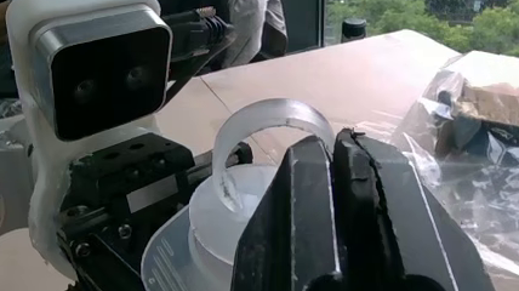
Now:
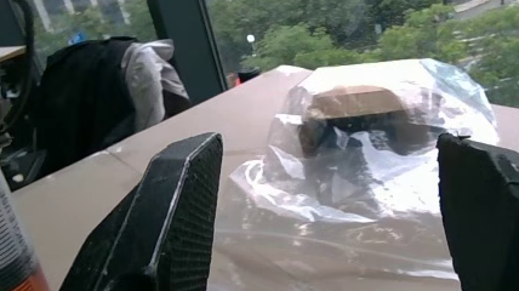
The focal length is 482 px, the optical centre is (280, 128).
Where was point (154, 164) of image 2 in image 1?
on the gripper
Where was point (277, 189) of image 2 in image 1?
hidden
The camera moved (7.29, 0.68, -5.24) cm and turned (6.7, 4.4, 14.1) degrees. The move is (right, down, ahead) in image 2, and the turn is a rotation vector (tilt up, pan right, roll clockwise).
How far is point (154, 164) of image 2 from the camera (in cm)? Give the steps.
Match in image 1: it moves with the camera, so can't triangulate
Estimated depth ≈ 7.7 cm
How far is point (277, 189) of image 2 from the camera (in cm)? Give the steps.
Match in image 1: hidden, so can't triangulate
Estimated depth ≈ 46.3 cm
